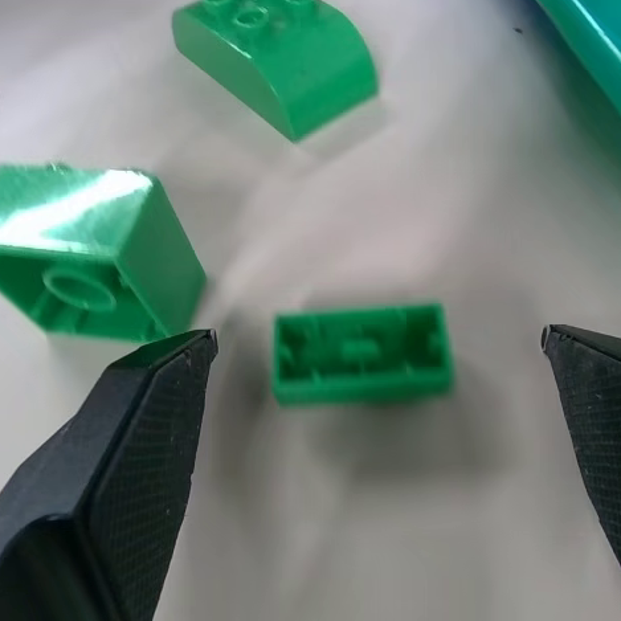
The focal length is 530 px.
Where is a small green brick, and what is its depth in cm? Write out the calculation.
Position in the image: (362, 352)
Edge pixels: (273, 361), (450, 349)
Size in the image = √((450 - 273)² + (361 - 349)²) = 177 px
Real size ≈ 3.3 cm
Distance from the camera = focal length · real size / size in the image = 530 · 3.3 / 177 = 9.9 cm
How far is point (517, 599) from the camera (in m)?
0.09
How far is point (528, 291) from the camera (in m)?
0.12
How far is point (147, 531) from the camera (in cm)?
6.9
